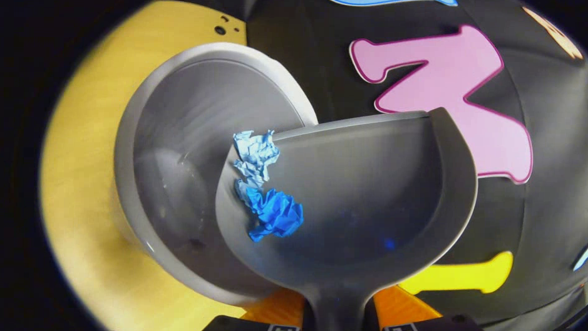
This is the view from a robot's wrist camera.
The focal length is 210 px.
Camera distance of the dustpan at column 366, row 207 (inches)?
5.7in from the camera.
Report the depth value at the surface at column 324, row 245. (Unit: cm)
Roughly 14.2cm from the viewpoint.
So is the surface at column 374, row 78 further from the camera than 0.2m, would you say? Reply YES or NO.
YES.
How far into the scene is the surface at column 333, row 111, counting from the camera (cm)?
Its depth is about 37.5cm.
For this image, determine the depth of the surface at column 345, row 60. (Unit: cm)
34.6cm or so.
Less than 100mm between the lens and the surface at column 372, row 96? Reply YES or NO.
NO.
